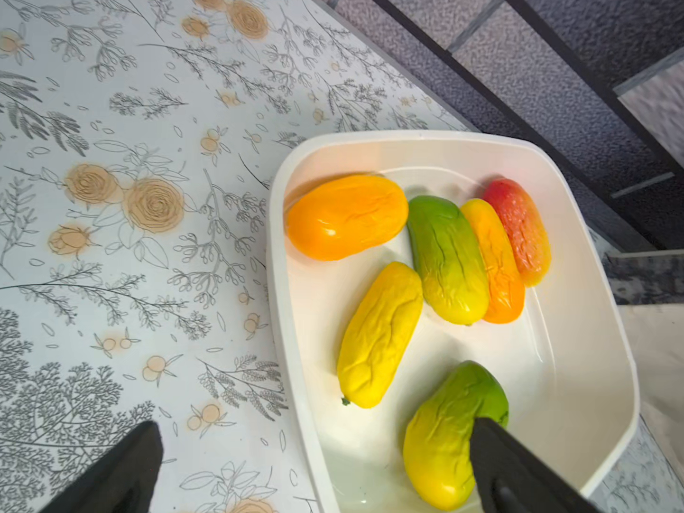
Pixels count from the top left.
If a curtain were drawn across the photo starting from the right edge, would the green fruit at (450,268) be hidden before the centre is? yes
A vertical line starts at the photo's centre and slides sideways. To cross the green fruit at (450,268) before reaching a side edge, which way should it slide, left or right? right
